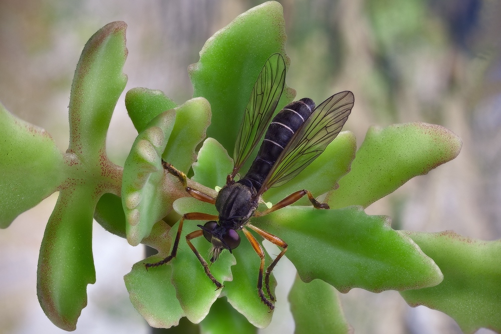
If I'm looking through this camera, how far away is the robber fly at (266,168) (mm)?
It's 46 millimeters away.
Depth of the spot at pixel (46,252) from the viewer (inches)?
Depth: 1.6 inches.
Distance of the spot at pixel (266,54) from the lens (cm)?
It's about 4.6 centimeters away.
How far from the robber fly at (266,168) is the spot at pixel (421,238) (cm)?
About 1.1 centimeters, straight-line.
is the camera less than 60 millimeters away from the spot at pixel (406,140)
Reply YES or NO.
YES
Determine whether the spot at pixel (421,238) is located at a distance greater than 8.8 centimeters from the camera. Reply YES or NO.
NO
